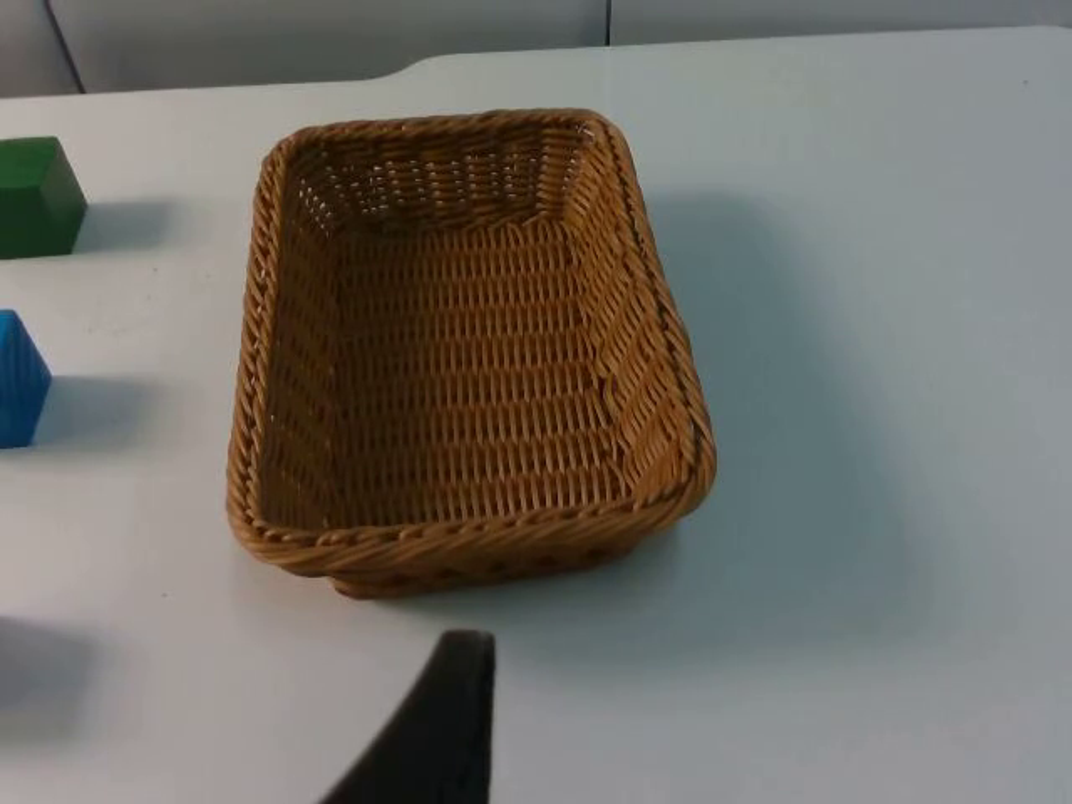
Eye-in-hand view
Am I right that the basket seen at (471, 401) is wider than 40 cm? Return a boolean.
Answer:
False
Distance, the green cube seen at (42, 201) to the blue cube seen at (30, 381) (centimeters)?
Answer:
About 12.8 cm
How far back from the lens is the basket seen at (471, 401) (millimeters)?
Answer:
About 517 mm
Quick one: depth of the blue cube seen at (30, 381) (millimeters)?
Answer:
About 515 mm
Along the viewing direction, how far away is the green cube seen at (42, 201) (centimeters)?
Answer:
About 58.3 cm
